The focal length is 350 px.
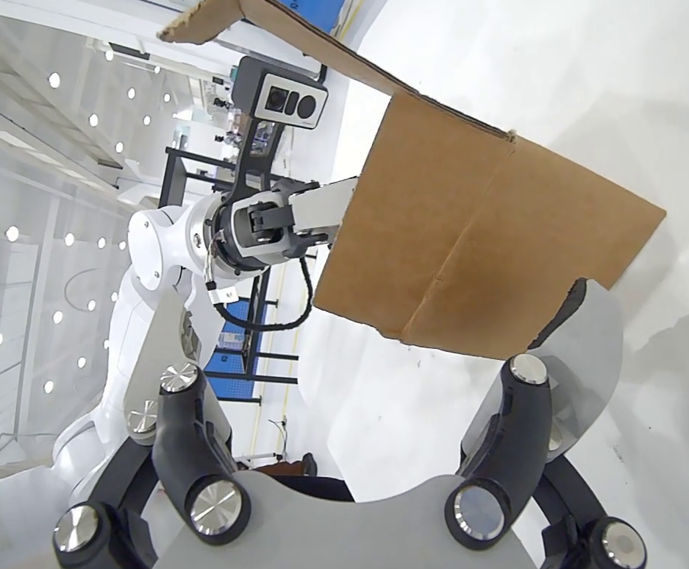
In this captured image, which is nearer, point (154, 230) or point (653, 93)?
point (653, 93)

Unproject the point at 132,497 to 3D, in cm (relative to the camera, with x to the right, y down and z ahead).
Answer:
(-4.5, 4.5, 7.6)

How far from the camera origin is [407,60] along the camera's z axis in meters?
0.370

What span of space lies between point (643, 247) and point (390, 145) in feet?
0.346

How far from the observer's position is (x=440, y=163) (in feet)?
0.368

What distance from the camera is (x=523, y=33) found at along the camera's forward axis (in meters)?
0.200

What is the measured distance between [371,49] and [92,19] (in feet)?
12.343

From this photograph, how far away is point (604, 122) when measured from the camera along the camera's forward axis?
0.143 metres

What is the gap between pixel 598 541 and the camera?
6.2cm

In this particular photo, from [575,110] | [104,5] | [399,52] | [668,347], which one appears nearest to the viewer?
[668,347]

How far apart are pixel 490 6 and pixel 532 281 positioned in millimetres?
229

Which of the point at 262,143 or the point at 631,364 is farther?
the point at 262,143

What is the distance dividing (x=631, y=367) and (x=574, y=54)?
0.506 feet

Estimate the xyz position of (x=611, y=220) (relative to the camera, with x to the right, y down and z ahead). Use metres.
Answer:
(0.096, -0.023, 0.119)

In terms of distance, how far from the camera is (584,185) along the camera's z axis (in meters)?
0.114

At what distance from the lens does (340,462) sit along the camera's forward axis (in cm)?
38.4

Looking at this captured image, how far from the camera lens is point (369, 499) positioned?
0.306m
